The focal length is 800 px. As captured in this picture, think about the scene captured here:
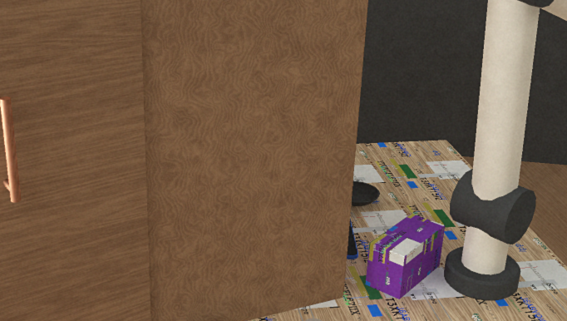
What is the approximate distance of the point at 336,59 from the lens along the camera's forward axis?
3.557 ft

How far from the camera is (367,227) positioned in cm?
147.4

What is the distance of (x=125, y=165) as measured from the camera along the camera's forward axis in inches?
39.12

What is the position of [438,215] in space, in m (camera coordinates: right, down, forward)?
(0.295, 0.105, 1.527)

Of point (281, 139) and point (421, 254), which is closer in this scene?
point (281, 139)

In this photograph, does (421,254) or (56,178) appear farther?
(421,254)

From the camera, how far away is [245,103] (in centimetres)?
105.0

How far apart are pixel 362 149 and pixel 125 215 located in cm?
87.1

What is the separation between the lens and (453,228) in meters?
1.485

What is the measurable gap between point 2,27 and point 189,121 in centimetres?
27.1

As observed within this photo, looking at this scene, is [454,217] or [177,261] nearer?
[177,261]

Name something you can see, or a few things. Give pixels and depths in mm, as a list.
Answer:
- box (404, 255): 1236 mm

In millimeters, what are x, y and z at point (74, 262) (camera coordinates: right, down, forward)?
(-262, 128, 1002)

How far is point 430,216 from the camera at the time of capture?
1.522 m

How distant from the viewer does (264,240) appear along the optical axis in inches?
45.43

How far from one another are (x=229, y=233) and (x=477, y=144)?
0.399 meters

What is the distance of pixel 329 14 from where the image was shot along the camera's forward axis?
105.2 centimetres

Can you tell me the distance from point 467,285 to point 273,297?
312 millimetres
